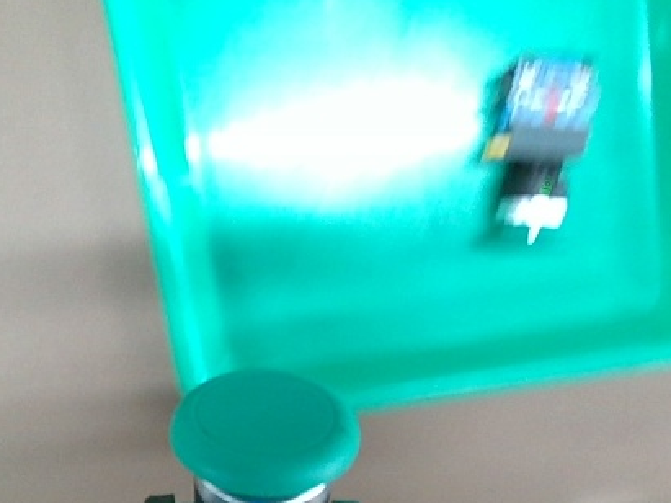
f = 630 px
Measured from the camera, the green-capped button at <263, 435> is 12 centimetres away.
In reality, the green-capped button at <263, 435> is 4 centimetres wide.
